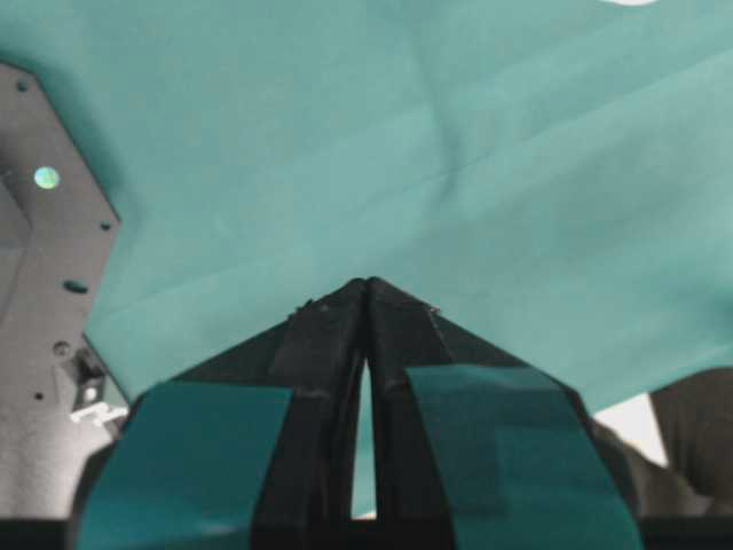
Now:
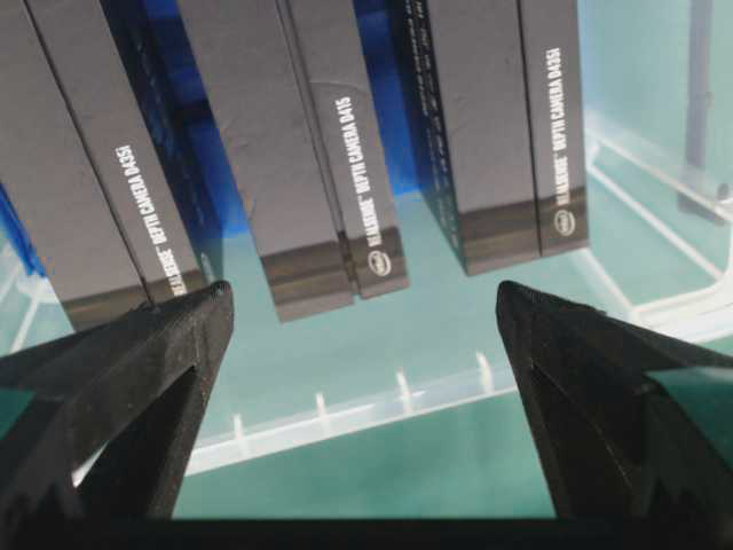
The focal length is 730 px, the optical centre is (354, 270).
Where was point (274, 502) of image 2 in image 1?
[646, 222]
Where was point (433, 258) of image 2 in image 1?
out of view
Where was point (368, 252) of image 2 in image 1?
out of view
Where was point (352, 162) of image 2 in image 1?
out of view
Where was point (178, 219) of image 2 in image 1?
out of view
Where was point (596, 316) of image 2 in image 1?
on the gripper
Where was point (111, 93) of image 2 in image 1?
out of view
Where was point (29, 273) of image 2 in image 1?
out of view
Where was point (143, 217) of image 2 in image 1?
out of view
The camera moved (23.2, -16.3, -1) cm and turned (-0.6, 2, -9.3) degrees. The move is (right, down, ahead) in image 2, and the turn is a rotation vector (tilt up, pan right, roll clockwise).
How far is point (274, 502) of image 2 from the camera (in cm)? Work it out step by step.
Match in image 1: (646, 222)
Lens distortion: small
Corrected for the turn = (646, 222) rotated by (0.6, -2, 9.3) degrees = (622, 260)
Disparity in x = 622 - 274 = 348 px
Pixels from centre = 622 - 354 = 268 px
Depth = (focal length * move right - pixels from centre * move ahead) / disparity = (730 * 23.2 - 268 * (-1)) / 348 = (16936 - (-268)) / 348 = 17204 / 348 = 49.4 cm
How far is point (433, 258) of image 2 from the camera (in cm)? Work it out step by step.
Match in image 1: out of view, so can't triangulate
Estimated depth ~ 34.3 cm
